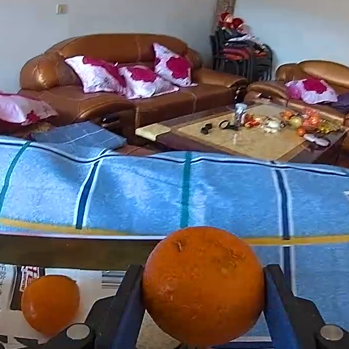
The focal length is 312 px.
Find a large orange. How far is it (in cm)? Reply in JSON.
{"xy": [204, 293], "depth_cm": 9.8}
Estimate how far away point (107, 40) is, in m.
2.419
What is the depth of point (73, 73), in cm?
202.7
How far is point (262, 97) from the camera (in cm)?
309.9
